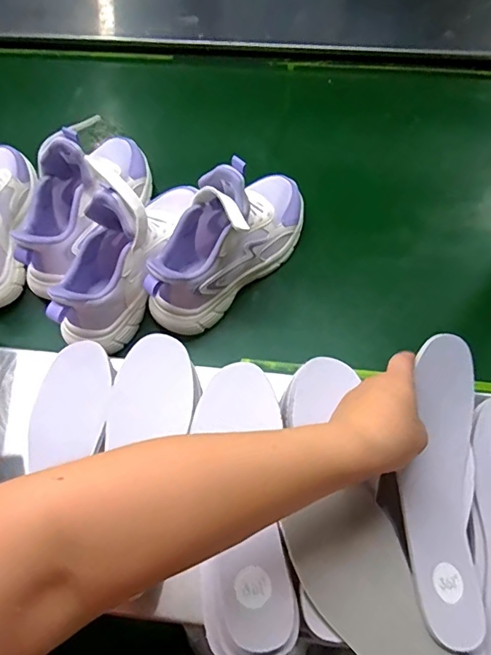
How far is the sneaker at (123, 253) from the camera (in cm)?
53.5
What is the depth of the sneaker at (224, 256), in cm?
55.0
